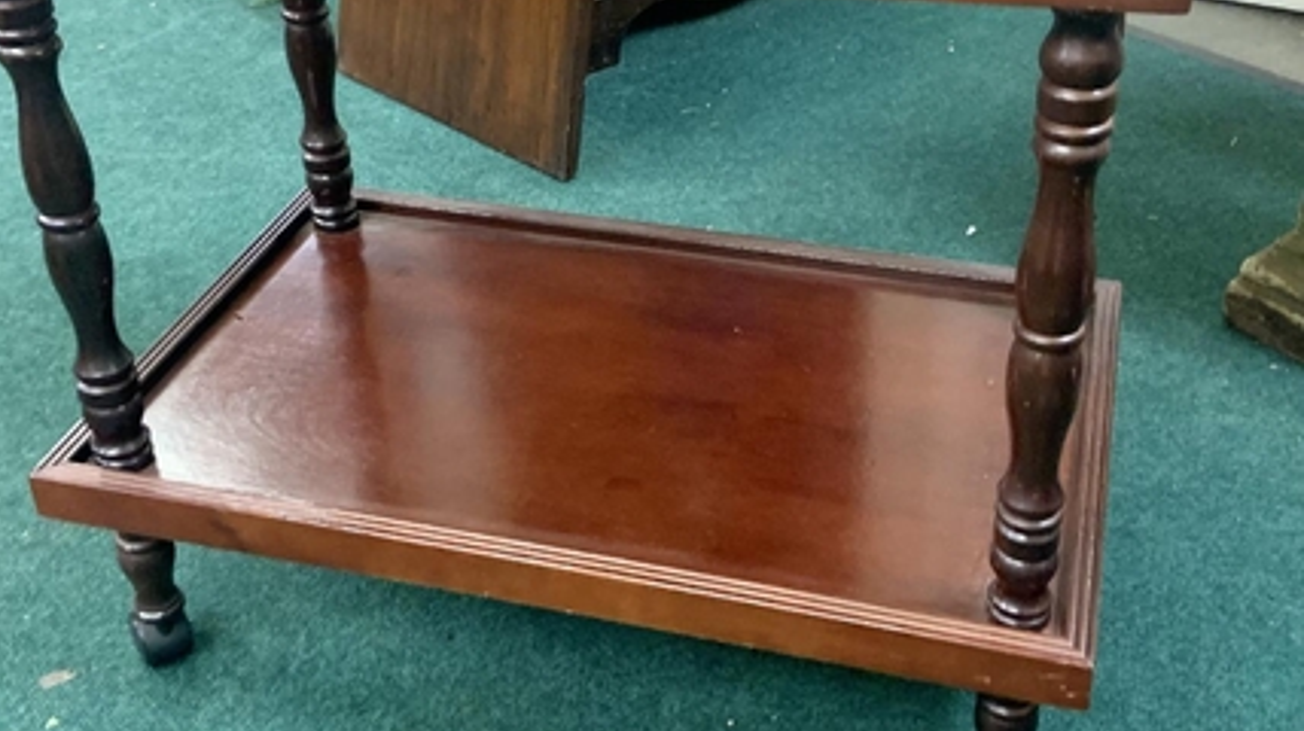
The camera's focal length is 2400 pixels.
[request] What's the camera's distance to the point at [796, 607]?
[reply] Approx. 1.25 metres.
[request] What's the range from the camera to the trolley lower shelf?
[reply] Approx. 1.42 metres.
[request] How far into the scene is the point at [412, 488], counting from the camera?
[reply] Approx. 1.38 metres.
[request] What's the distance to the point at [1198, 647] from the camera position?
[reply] Approx. 1.42 metres.
